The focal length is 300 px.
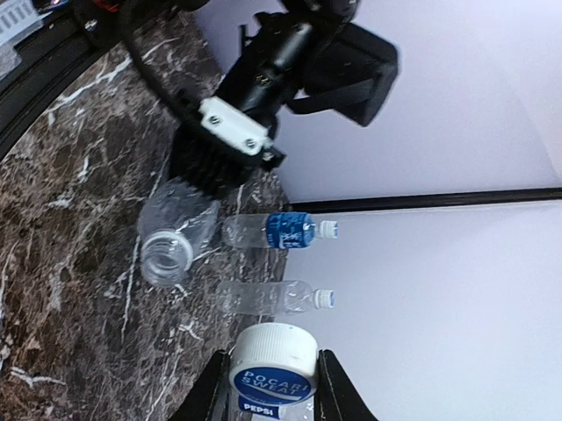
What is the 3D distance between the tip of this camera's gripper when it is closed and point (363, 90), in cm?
17.9

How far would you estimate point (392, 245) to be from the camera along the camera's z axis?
0.817 m

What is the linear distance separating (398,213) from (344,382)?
34.68 inches

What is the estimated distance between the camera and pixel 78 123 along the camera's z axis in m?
0.289

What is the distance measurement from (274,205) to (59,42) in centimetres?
64.0

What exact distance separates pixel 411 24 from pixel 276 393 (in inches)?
24.28

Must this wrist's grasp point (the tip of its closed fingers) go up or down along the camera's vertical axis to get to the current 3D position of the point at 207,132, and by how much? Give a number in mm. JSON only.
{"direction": "up", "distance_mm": 95}

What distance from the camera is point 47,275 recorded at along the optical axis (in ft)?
0.811

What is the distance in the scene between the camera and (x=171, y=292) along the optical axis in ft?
1.397

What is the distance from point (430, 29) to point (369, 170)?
433 mm

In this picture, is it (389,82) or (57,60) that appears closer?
(389,82)

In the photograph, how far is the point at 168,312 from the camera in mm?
415

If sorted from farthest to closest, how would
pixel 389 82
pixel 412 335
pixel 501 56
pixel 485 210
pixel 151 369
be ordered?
pixel 485 210 > pixel 412 335 > pixel 501 56 > pixel 151 369 > pixel 389 82

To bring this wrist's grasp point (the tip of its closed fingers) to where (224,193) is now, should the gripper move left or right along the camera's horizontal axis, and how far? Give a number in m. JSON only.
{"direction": "left", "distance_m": 0.027}

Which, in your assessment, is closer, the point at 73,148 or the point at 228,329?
the point at 73,148

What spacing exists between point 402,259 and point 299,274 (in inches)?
11.79

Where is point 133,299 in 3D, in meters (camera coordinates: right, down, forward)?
(-0.183, 0.116, 0.357)

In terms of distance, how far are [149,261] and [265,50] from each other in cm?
17.8

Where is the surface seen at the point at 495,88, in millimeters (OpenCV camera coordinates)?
(494, -273, 501)

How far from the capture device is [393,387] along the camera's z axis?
585 millimetres

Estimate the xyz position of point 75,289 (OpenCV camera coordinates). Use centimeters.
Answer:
(-21.9, 8.7, 27.6)

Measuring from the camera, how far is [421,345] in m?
0.623

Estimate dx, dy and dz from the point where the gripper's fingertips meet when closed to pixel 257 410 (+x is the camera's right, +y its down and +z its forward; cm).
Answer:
(-2.6, 28.9, 34.2)

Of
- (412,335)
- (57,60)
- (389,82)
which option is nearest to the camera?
(389,82)

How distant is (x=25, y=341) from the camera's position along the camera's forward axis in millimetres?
209

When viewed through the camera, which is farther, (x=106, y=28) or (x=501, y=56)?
(x=501, y=56)

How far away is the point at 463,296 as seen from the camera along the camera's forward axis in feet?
2.132
